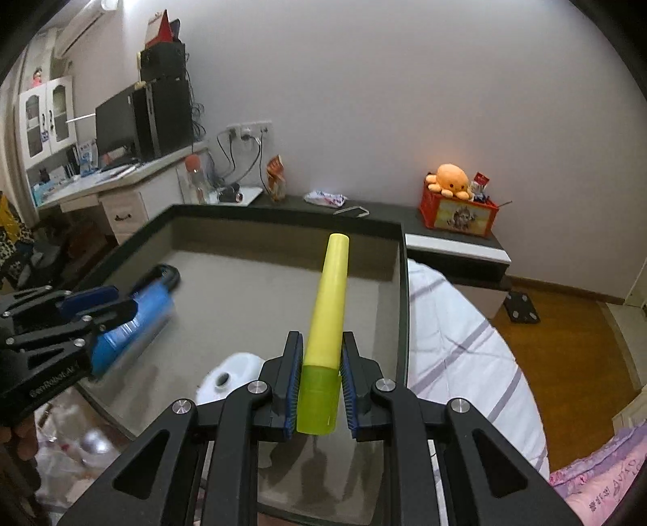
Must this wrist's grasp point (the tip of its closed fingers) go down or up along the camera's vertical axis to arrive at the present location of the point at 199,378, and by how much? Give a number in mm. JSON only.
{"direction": "down", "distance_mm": 37}

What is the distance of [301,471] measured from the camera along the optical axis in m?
0.110

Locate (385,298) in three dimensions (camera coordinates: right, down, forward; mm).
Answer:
(59, 19, 216)

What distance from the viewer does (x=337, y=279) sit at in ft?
0.398

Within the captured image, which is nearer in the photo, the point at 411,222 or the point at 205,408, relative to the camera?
the point at 205,408

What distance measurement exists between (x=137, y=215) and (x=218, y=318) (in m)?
0.891

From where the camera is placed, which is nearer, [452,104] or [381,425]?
[381,425]

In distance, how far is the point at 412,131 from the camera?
0.895 m

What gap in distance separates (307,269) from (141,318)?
16.4 cm

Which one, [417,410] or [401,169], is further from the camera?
[401,169]

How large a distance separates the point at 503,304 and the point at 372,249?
53.04 inches

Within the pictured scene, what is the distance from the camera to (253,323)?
198mm

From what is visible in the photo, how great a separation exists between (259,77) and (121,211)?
2.731 ft

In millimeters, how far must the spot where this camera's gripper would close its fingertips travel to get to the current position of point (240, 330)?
90

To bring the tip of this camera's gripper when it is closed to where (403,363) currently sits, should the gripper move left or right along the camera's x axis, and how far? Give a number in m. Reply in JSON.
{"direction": "right", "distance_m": 0.042}

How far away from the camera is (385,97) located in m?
0.822

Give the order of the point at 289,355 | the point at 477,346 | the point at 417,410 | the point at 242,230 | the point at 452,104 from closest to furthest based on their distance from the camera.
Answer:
the point at 417,410
the point at 289,355
the point at 477,346
the point at 242,230
the point at 452,104

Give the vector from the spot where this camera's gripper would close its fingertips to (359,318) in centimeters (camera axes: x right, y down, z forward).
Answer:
(3.3, -0.2, 7.4)

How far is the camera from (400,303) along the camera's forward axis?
163 mm

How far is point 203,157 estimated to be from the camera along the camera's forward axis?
3.463ft

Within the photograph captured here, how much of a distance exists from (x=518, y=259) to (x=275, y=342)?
157.6cm

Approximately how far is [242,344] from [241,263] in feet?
0.346

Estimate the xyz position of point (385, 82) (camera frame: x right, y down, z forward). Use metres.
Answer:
(0.278, -0.812, 0.778)

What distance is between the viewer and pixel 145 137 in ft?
2.453

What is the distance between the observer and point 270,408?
70 mm

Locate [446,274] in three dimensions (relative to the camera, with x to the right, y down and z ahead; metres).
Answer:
(0.499, -0.012, 0.887)

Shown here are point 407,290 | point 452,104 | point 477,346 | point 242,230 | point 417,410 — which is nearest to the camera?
point 417,410
